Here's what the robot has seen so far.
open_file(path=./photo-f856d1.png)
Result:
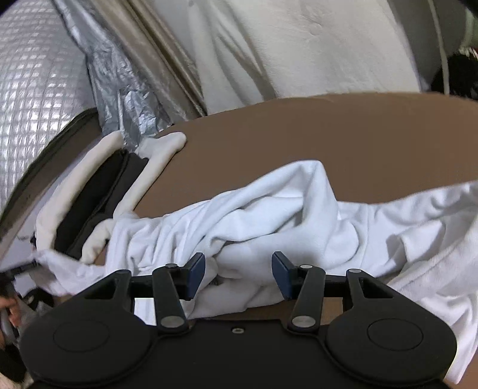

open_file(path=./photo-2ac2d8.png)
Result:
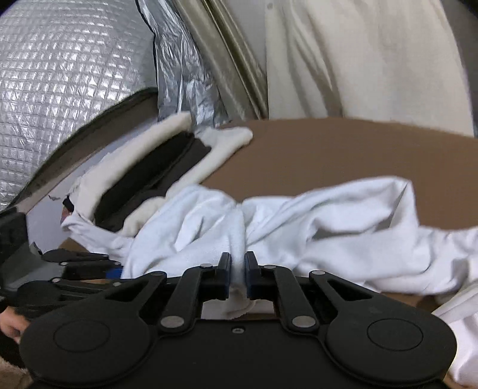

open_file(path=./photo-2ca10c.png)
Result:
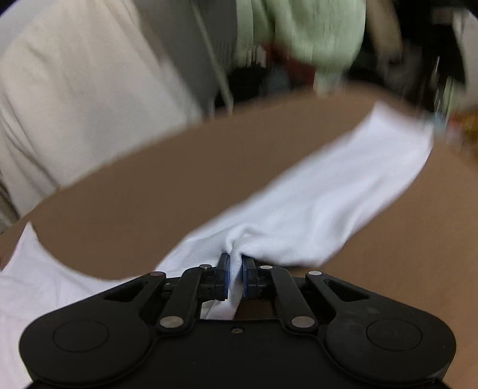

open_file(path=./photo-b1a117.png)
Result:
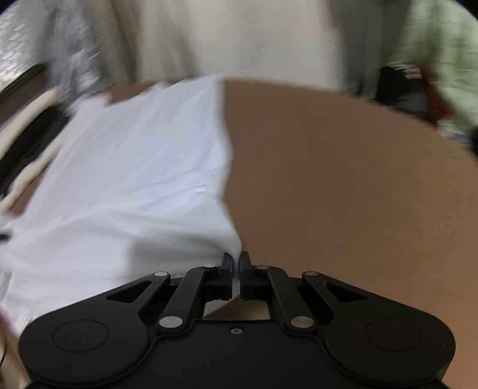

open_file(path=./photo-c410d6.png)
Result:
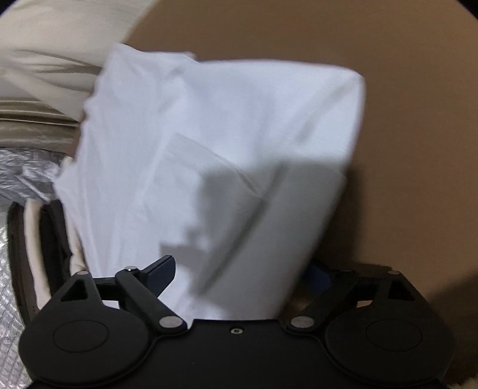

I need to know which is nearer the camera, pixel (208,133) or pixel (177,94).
pixel (208,133)
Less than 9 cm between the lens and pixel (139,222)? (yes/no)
no
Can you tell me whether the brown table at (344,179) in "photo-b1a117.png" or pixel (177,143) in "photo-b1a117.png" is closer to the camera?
the brown table at (344,179) in "photo-b1a117.png"
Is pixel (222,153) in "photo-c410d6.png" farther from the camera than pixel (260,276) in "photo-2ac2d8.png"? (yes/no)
yes
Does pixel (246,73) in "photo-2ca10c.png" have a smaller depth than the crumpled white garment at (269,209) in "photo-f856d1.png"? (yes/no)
no
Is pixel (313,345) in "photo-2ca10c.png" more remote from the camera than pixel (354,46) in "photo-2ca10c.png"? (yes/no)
no
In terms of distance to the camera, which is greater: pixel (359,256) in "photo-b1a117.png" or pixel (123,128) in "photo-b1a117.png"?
pixel (123,128) in "photo-b1a117.png"
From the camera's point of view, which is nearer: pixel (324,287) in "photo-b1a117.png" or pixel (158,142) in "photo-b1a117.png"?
pixel (324,287) in "photo-b1a117.png"
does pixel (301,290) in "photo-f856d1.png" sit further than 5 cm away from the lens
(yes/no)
yes
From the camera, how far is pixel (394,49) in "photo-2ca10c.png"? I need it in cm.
approx. 49.0 cm
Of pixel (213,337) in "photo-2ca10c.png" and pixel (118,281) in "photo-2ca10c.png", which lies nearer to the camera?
pixel (213,337) in "photo-2ca10c.png"
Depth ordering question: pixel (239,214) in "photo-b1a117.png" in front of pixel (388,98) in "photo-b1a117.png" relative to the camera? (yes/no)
yes
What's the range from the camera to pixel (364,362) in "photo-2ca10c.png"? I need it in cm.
approx. 3.7 cm
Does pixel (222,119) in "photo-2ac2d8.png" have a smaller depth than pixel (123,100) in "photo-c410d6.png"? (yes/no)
no
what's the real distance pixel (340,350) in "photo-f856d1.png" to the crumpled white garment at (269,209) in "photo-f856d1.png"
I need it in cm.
approx. 17.7 cm
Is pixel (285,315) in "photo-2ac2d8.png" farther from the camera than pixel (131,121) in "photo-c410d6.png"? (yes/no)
no
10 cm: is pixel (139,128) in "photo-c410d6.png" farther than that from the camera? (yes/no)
yes
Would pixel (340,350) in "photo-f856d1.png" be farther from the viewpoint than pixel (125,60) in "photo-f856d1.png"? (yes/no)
no
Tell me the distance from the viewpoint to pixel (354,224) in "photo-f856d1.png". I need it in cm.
approx. 19.0 cm
